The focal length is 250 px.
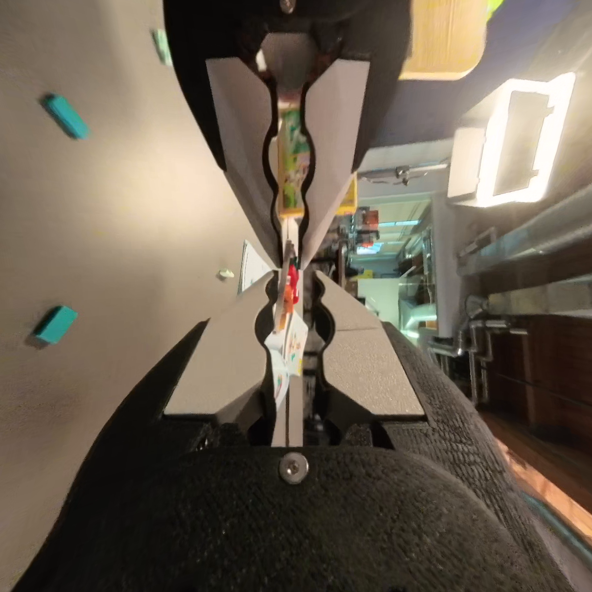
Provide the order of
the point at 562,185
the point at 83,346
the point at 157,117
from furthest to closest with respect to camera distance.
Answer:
the point at 562,185, the point at 157,117, the point at 83,346

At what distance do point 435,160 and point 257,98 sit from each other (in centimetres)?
588.3

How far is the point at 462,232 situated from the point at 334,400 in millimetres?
5878

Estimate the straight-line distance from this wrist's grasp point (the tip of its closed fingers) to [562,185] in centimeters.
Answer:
429.2

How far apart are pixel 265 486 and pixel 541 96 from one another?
71.4 centimetres

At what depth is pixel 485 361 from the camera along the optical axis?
4.417m

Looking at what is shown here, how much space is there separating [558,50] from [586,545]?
370.6 cm

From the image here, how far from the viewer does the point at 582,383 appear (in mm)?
2910

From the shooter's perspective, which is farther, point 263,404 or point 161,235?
point 161,235

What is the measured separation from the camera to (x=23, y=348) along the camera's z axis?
0.344 feet

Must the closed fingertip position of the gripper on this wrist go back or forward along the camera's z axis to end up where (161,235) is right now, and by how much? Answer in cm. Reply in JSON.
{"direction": "forward", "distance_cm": 2.7}

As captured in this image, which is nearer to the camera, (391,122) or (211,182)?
(211,182)

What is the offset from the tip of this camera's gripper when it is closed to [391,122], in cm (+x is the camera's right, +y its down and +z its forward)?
(72.3, -130.1, 172.9)

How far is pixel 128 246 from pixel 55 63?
8.7 cm

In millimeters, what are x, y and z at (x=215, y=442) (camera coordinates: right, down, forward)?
(-21, 38, 64)

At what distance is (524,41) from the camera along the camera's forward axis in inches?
53.15

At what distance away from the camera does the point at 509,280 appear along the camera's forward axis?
3792 mm

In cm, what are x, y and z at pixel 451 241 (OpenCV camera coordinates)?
(304.5, -106.3, 485.3)

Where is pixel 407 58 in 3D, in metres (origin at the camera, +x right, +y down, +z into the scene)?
(0.203, -0.430, 0.450)

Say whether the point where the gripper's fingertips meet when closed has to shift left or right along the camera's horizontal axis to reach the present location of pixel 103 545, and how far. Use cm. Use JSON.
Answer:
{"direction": "left", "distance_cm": 3.1}

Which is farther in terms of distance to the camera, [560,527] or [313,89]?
[560,527]

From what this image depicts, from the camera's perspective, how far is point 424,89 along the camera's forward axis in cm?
162.7

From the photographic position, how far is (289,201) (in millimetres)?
464

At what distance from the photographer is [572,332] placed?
3.048 meters

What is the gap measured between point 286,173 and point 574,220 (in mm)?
3076

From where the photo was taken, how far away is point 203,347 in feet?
0.276

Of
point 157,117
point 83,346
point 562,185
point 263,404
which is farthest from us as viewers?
point 562,185
